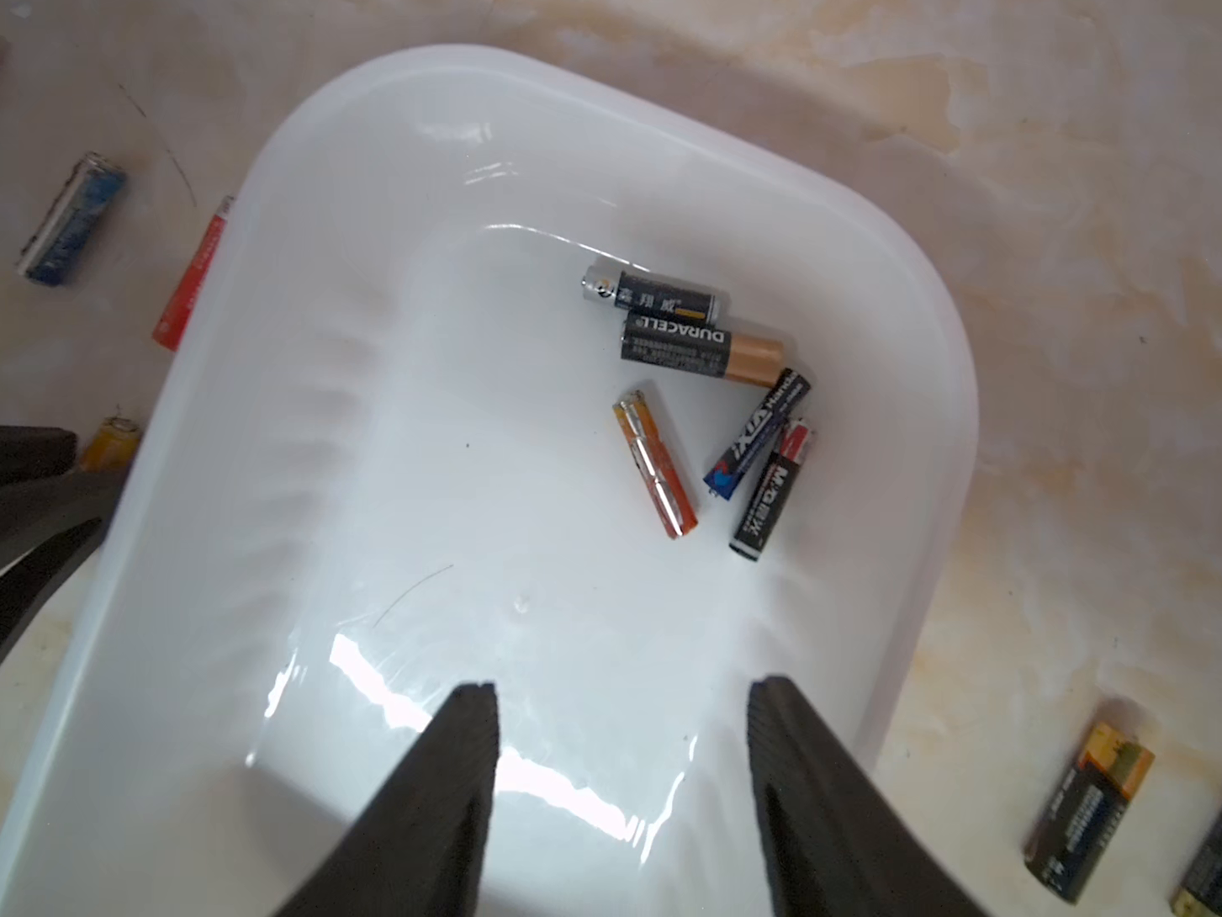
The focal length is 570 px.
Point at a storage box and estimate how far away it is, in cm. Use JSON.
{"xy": [221, 520], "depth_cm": 13.7}
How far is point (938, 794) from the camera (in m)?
0.18
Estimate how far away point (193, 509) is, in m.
0.13
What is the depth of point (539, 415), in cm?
18.0
